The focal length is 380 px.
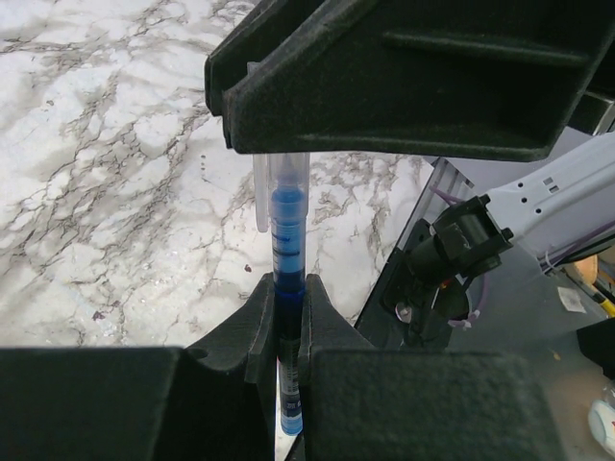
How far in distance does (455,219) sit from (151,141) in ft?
1.23

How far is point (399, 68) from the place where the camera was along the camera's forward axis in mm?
81

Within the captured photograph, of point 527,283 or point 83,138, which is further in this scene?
point 527,283

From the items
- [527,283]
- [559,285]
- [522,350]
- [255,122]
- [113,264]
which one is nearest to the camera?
[255,122]

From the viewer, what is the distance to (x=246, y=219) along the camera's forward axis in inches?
17.74

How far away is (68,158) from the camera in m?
0.38

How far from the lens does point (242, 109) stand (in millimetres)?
72

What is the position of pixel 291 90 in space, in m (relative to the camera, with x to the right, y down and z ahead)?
(-0.004, -0.028, 0.074)

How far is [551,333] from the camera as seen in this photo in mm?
648

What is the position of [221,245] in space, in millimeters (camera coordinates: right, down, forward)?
(-99, 11, 417)

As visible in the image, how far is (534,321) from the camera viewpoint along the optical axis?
2.105ft

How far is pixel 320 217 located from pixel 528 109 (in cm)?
42.0

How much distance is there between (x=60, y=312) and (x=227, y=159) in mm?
258

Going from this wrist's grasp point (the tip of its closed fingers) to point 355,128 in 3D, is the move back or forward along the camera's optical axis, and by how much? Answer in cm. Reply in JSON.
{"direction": "back", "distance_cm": 6.3}

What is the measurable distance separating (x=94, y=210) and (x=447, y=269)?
41.8cm

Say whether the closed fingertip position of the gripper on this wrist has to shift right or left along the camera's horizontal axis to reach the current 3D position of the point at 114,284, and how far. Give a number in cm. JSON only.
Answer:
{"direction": "left", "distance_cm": 17.2}

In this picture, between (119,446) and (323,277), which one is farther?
(323,277)

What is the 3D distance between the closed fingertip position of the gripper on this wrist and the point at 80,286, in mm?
265

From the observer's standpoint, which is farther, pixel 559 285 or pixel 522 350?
pixel 559 285

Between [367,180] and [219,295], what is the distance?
32.7cm

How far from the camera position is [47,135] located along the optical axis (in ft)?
1.25

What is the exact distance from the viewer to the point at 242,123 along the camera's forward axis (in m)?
0.07

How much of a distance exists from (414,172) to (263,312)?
639 millimetres

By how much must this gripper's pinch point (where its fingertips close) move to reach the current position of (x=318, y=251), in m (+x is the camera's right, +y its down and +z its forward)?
(0.017, 0.002, 0.333)

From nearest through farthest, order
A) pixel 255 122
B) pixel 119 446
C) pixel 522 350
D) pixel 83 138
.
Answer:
1. pixel 119 446
2. pixel 255 122
3. pixel 83 138
4. pixel 522 350

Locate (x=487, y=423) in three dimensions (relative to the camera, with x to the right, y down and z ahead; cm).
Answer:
(1.4, 1.5, 2.9)

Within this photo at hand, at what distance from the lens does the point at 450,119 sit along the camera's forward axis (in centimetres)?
9.5
